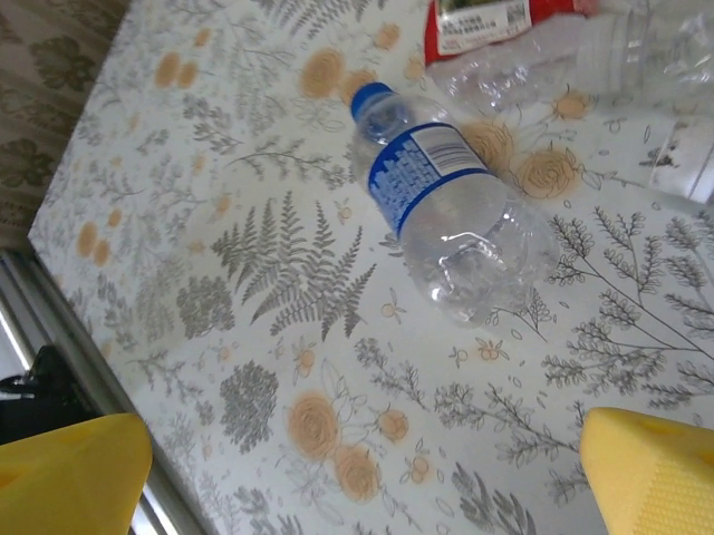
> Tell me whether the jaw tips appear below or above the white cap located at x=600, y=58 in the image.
In the image, the jaw tips are below the white cap located at x=600, y=58.
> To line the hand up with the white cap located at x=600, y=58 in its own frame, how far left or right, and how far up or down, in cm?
It's 10.2 cm right and 7.5 cm up.
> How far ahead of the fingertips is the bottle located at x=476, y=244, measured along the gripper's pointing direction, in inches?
I'd say 3.7 in.
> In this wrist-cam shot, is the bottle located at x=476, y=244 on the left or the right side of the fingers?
Right!
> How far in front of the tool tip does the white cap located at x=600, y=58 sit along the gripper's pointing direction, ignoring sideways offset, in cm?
The white cap located at x=600, y=58: 13.4 cm.
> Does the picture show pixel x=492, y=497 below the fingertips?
Yes.
